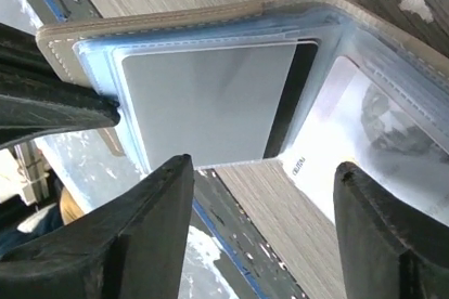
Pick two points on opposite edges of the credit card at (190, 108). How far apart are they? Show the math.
Actual size ≈ 5.3 cm
Endpoints: (132, 114), (298, 99)
Size in pixels = √((298 - 132)² + (114 - 99)²) = 167 px
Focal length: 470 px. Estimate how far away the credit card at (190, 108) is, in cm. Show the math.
Distance from the camera = focal length · actual size / size in pixels = 470 · 5.3 / 167 = 14.9 cm
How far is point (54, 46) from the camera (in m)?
0.119
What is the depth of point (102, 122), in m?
0.148
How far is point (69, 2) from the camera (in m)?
0.336
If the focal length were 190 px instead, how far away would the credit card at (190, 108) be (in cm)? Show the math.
Distance from the camera = focal length · actual size / size in pixels = 190 · 5.3 / 167 = 6.0 cm
